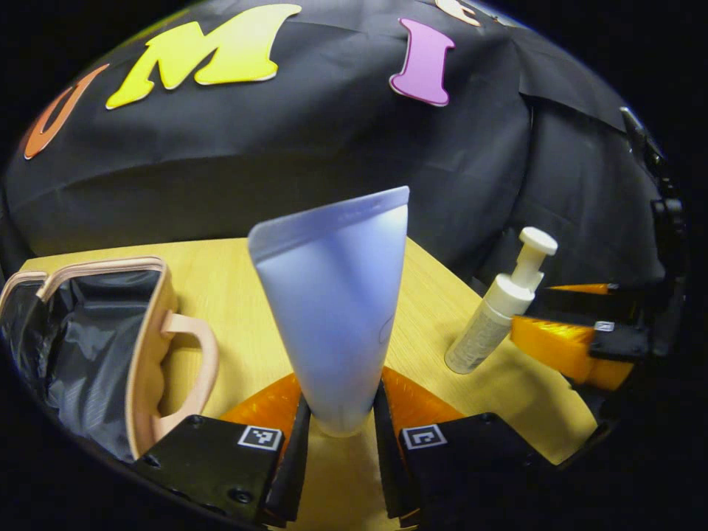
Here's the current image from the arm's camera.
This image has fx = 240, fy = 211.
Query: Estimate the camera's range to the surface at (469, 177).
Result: The camera is 464 millimetres from the surface at (469, 177).
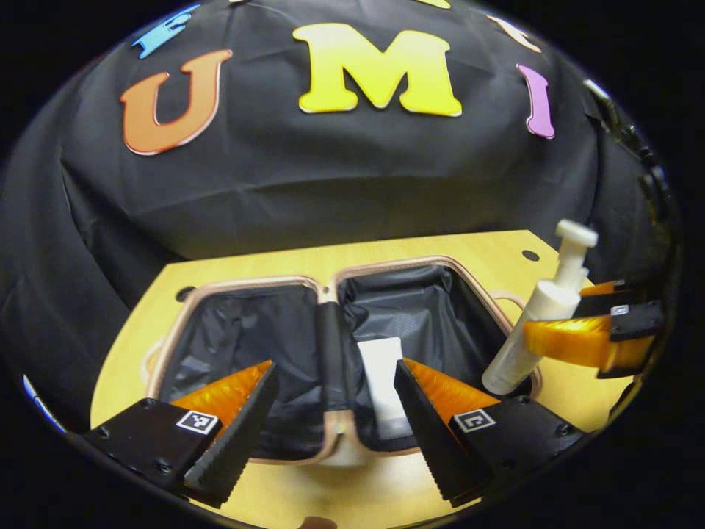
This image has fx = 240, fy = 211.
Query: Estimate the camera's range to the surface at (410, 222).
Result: The camera is 526 millimetres from the surface at (410, 222).
